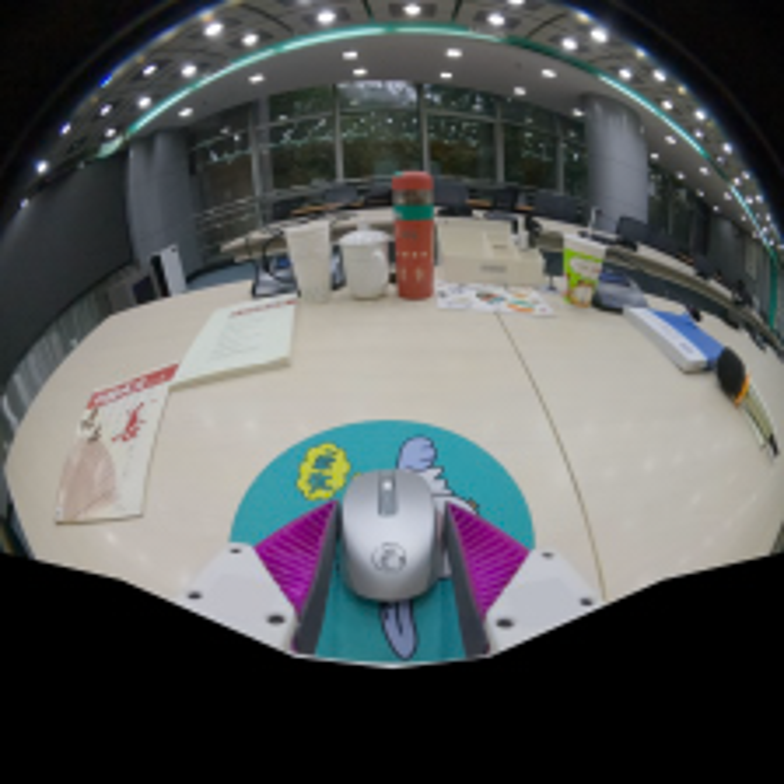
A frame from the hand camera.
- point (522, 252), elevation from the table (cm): 6.5
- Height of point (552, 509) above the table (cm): 0.0
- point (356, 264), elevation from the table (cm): 6.7
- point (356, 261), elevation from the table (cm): 7.3
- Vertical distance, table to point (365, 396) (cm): 0.0
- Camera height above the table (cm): 20.0
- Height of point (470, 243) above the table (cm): 7.1
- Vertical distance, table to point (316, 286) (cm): 3.0
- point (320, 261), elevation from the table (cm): 7.5
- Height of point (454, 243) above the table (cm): 6.9
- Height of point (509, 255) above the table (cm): 5.7
